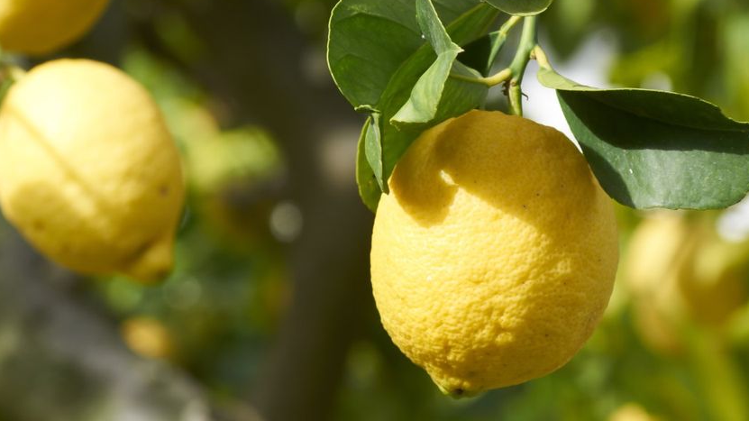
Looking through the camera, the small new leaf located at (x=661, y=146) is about fifty centimetres away.
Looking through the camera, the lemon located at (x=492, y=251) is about fifty-one centimetres away.
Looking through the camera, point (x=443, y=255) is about fifty-one centimetres away.
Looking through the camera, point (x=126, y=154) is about sixty-four centimetres away.
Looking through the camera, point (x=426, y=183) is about fifty-two centimetres away.
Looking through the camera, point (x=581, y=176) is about fifty-two centimetres away.
